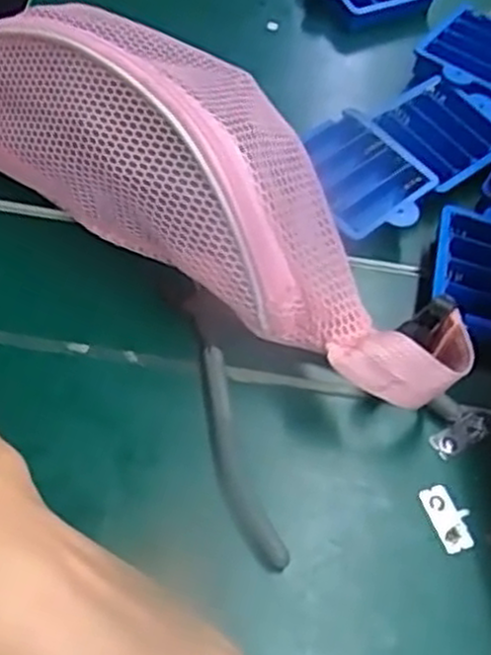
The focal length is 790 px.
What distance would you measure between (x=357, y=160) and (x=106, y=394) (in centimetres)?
19.9

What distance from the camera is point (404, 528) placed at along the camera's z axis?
1.155 feet

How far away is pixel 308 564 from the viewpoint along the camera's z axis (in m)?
0.333

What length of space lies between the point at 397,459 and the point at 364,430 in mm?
21

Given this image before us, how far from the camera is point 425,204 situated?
1.437 ft

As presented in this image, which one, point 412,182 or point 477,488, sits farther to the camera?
point 412,182

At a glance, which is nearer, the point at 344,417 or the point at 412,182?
the point at 344,417

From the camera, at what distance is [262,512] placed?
33.6 cm

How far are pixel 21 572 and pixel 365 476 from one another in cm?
18.5

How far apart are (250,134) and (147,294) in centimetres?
9.3

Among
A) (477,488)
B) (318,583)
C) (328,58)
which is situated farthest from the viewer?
(328,58)

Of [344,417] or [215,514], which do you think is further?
[344,417]

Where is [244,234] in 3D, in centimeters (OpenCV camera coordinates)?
(-0.1, -4.0, 34.3)

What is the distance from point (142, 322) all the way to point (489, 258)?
0.177 m

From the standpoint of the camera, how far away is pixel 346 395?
1.256 feet

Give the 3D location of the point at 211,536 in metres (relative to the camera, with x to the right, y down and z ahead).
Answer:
(-0.015, 0.090, 0.335)

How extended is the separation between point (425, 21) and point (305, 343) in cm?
29.6

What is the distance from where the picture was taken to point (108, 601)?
231 mm

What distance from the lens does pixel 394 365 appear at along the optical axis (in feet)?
1.099

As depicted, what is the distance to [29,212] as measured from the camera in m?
0.411

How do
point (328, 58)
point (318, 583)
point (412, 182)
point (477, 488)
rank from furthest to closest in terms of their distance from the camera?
point (328, 58)
point (412, 182)
point (477, 488)
point (318, 583)

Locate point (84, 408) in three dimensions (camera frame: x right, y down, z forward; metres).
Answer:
(-0.075, 0.038, 0.359)

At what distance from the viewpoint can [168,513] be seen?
0.340 metres
